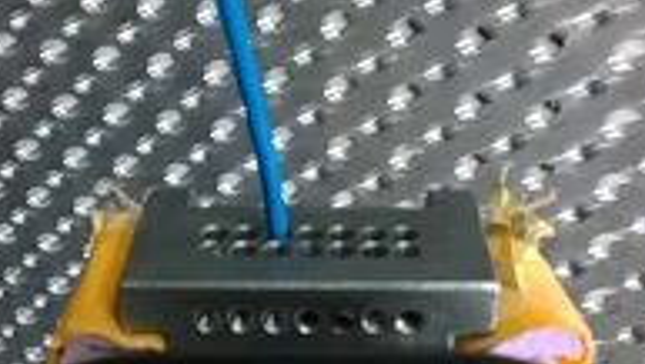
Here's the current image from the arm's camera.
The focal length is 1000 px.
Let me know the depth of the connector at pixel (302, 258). Roughly 117 millimeters.
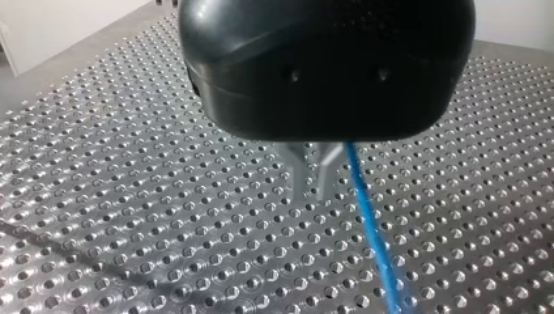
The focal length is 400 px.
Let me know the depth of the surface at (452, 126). Roughly 422 millimeters.
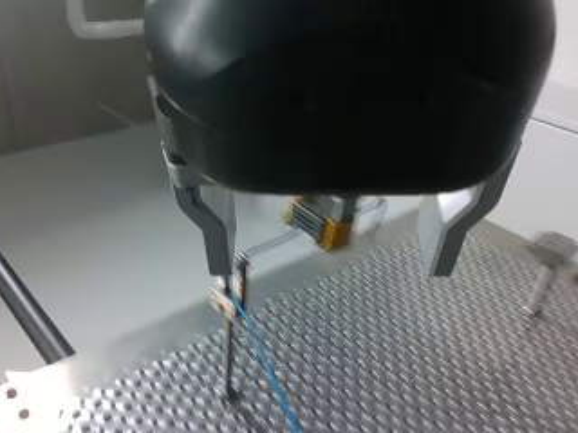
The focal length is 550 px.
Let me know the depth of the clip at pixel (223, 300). Roughly 454 millimeters.
